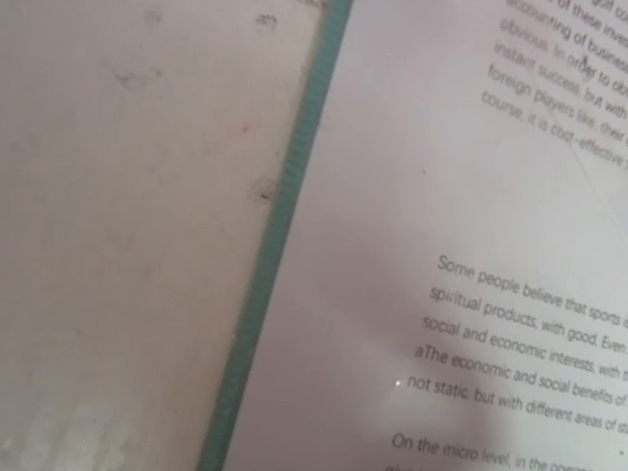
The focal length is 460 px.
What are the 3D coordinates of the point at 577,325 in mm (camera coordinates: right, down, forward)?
(67, 21, 105)

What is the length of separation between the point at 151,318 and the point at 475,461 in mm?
77

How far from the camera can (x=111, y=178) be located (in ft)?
0.320

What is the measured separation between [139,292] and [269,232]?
2.6cm

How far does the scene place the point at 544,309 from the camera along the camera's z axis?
4.12 inches

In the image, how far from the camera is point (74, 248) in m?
0.097

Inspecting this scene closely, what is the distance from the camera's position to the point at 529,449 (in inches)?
4.11

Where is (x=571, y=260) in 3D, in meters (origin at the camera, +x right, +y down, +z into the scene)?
(0.065, 0.006, 0.105)

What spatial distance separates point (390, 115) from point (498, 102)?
2.7 cm

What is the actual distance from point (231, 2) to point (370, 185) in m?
0.042

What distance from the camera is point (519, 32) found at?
0.105 m

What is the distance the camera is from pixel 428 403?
10.2cm

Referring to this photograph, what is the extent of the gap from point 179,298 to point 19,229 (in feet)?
0.089

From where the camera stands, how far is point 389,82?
102 millimetres

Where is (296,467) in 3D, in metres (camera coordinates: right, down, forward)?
(-0.003, 0.046, 0.099)

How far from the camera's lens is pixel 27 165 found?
0.316 ft

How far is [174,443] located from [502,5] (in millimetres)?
114

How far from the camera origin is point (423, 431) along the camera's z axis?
0.102 meters
